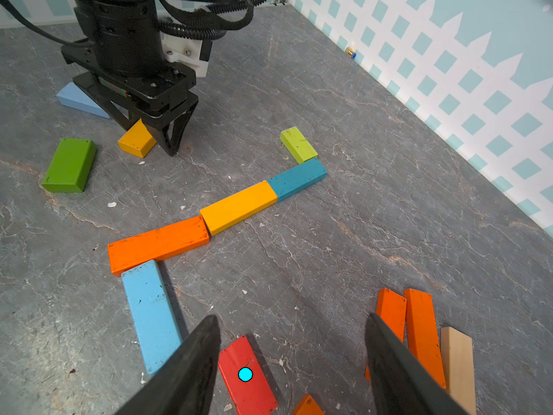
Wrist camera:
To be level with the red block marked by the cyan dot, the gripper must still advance 5.6 cm.
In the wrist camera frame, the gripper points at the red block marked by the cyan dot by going down.
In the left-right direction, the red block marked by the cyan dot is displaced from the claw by 4.2 cm to the left.
